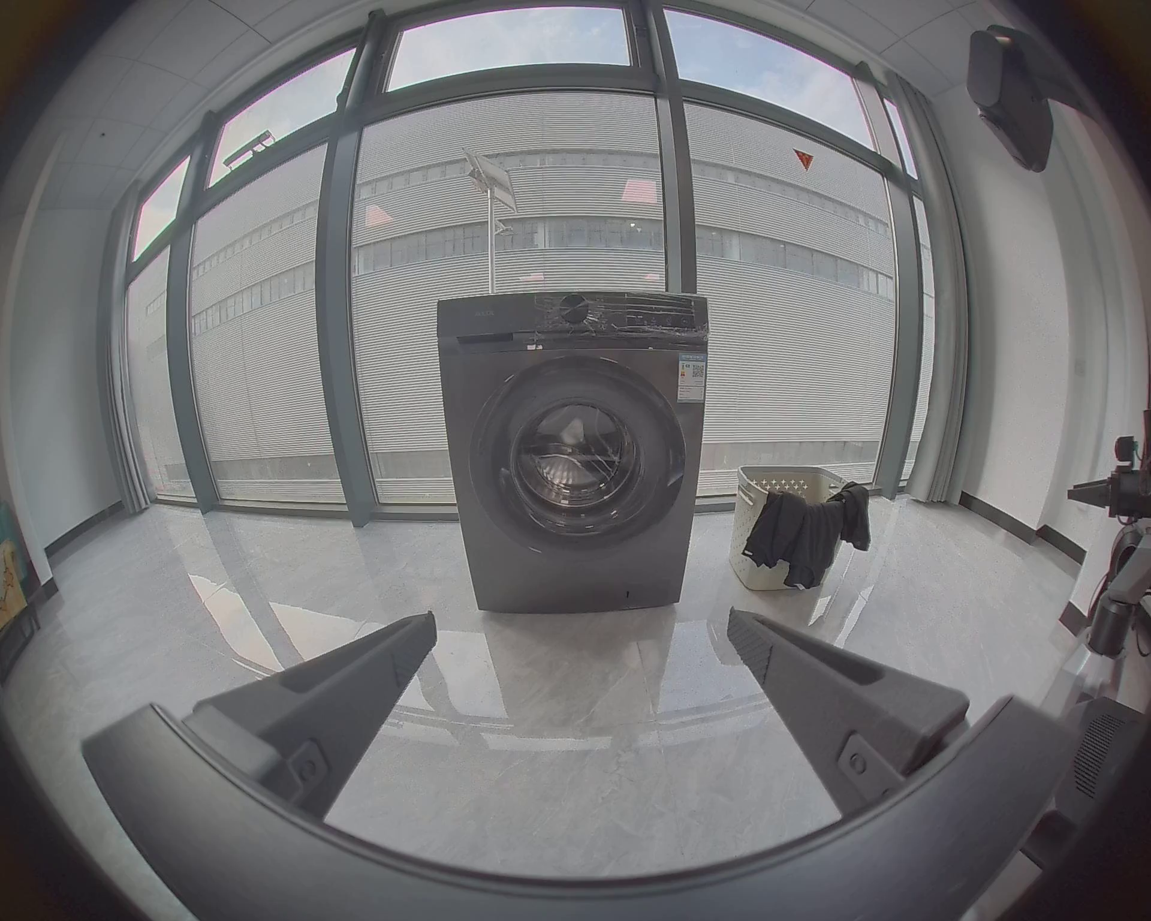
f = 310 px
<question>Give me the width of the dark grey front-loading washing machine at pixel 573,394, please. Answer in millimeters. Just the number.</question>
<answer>575</answer>
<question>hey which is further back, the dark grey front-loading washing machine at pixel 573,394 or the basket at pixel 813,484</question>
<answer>basket</answer>
